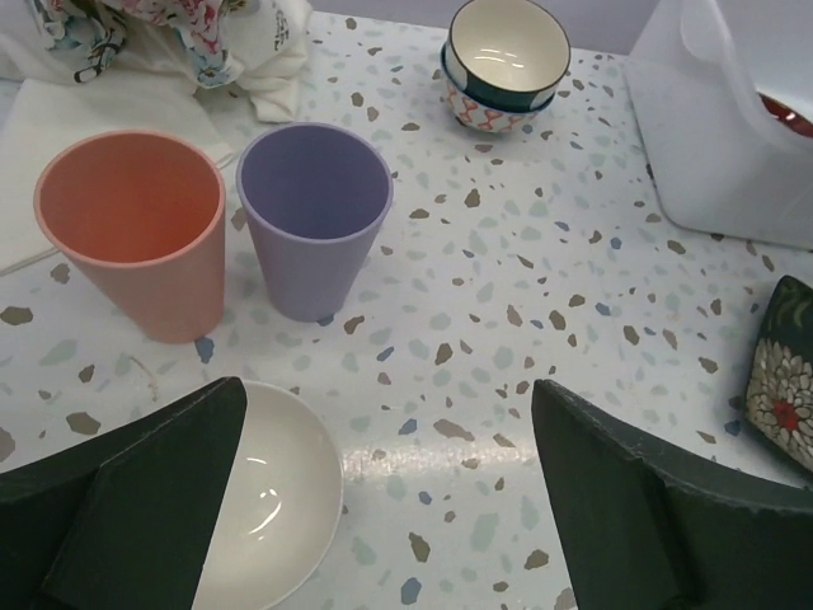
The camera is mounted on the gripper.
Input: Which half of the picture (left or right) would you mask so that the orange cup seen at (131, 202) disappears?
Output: left
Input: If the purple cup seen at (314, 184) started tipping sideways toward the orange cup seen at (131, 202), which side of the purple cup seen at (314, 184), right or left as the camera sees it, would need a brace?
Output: left
